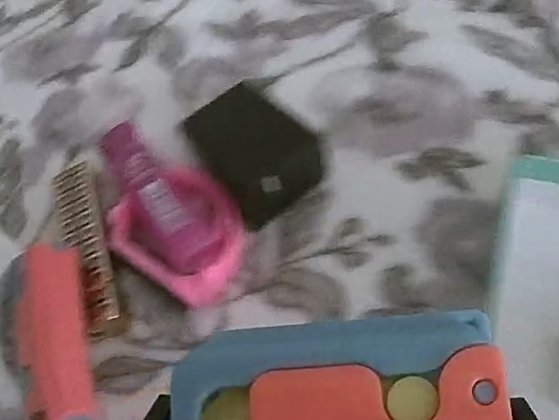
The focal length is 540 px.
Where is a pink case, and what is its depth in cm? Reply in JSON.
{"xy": [202, 287], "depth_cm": 19.7}
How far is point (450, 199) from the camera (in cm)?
22.3
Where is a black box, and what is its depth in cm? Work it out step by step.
Location: (265, 157)
Opposite edges: (216, 178), (296, 120)
Size in the image = √((296 - 216)² + (178 - 120)²) = 99 px
Actual size ≈ 3.9 cm
Distance = focal length · actual size / size in the image = 540 · 3.9 / 99 = 21.3 cm
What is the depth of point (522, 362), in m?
0.191
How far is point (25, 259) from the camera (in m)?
0.183
